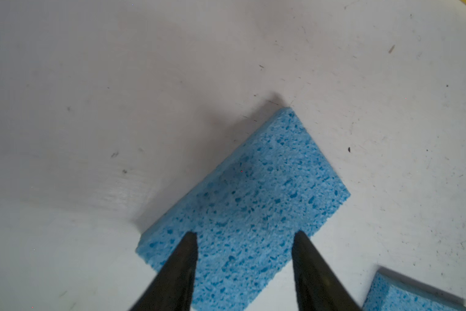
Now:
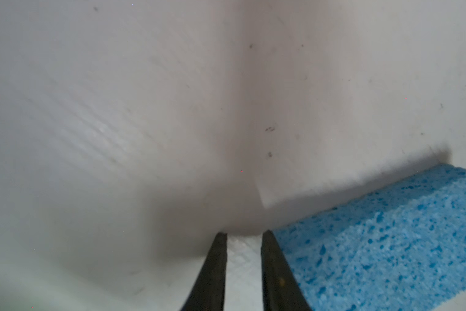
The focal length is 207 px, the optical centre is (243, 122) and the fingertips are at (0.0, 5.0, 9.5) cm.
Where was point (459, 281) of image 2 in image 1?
[334, 195]
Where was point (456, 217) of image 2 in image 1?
[291, 149]
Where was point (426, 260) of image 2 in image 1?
[284, 194]
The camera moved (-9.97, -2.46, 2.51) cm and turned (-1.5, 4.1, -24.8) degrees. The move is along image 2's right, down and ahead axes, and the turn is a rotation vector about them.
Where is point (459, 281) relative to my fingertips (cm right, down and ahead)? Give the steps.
Same point in image 1: (334, 195)
Lens distortion: small
Without the rotation = (334, 195) rotated by (1.5, -4.1, 24.8) degrees = (280, 215)
Disparity in x = 280 - 459 = -179 px
Pixels from centre = 280 - 243 = 37 px
Depth = (focal length * move right - pixels from centre * move ahead) / disparity = (207 * (-9.97) - 37 * 2.51) / (-179) = (-2063.79 - 92.87) / (-179) = -2156.66 / (-179) = 12.0 cm
Right of the camera: about 12.6 cm
Down from the camera: about 8.7 cm
Offset = (right, down, depth) - fingertips = (12.6, 8.7, 12.0) - (0.0, 5.0, 9.5) = (12.6, 3.7, 2.5) cm
Would closing now pinch that exact spot? no
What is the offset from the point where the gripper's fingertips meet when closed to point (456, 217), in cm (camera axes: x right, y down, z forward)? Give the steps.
Same point in image 1: (291, 149)
Lens distortion: small
Without the rotation = (291, 149) rotated by (1.5, -4.1, 24.8) degrees = (262, 158)
Disparity in x = 262 - 456 = -194 px
Pixels from centre = 262 - 243 = 19 px
Depth = (focal length * move right - pixels from centre * move ahead) / disparity = (207 * (-9.97) - 19 * 2.51) / (-194) = (-2063.79 - 47.69) / (-194) = -2111.48 / (-194) = 10.9 cm
Right of the camera: about 11.3 cm
Down from the camera: about 4.7 cm
Offset = (right, down, depth) - fingertips = (11.3, 4.7, 10.9) - (0.0, 5.0, 9.5) = (11.3, -0.3, 1.4) cm
Would closing now pinch that exact spot? no
